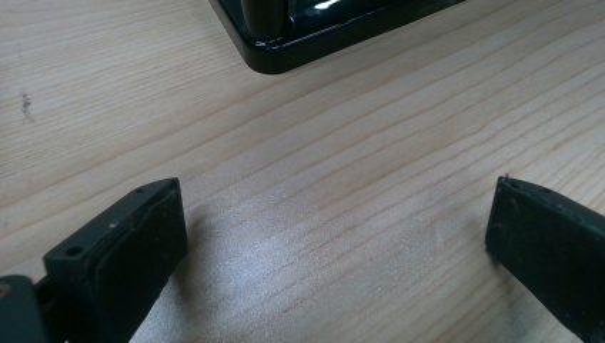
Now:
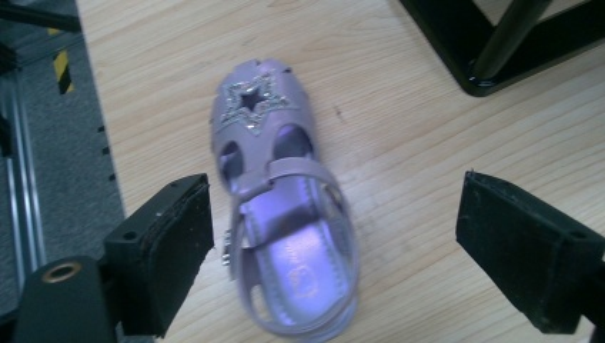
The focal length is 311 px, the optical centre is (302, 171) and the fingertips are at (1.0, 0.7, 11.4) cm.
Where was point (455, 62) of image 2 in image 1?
[229, 17]
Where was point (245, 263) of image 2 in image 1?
out of view
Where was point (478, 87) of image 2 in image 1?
[264, 55]
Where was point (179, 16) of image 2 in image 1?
out of view
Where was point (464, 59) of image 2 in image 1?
[238, 13]
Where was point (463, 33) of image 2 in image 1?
out of view
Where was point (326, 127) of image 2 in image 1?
out of view
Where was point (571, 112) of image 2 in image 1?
[414, 93]
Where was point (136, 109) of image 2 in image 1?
out of view
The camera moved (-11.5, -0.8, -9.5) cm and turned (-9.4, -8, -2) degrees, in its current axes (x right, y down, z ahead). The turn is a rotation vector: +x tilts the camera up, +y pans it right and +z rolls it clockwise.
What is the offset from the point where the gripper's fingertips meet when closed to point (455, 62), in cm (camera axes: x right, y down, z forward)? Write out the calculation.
In image 1: (229, 17)
Lens distortion: small
Corrected for the turn = (229, 17) rotated by (9.4, 8, 2) degrees = (275, -50)
Shift in x = 275 - 455 = -180 px
Pixels from centre = 275 - 302 = -27 px
Depth = (focal length * move right - pixels from centre * move ahead) / shift = (311 * (-11.5) - (-27) * (-9.5)) / (-180) = (-3576.5 - 256.5) / (-180) = -3833 / (-180) = 21.3 cm
Right of the camera ~ 10.6 cm
Down from the camera ~ -7.6 cm
Offset = (right, down, depth) - fingertips = (10.6, -7.6, 21.3) - (1.0, 0.7, 11.4) = (9.6, -8.3, 9.9) cm
Between the fingers? no
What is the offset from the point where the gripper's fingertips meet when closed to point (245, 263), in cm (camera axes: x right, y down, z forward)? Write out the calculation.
In image 1: out of view, so can't triangulate
Depth by eye ~ 14.8 cm
Right of the camera = (x - centre x) * depth / focal length = (245 - 302) * 14.8 / 311 = -2.7 cm
Down from the camera = (y - centre y) * depth / focal length = (263 - 171) * 14.8 / 311 = 4.4 cm
Offset = (right, down, depth) - fingertips = (-2.7, 4.4, 14.8) - (1.0, 0.7, 11.4) = (-3.7, 3.7, 3.4) cm
Between the fingers? no
